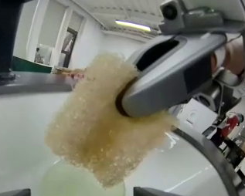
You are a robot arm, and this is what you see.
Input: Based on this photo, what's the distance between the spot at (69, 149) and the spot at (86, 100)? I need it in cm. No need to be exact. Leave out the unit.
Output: 5
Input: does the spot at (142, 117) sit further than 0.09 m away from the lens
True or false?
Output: True.
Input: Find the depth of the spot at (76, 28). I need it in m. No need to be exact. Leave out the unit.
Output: 4.21
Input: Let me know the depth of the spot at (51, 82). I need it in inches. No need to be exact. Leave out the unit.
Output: 7
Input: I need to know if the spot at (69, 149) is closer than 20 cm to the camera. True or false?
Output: True.
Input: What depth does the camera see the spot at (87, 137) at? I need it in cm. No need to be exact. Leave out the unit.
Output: 10
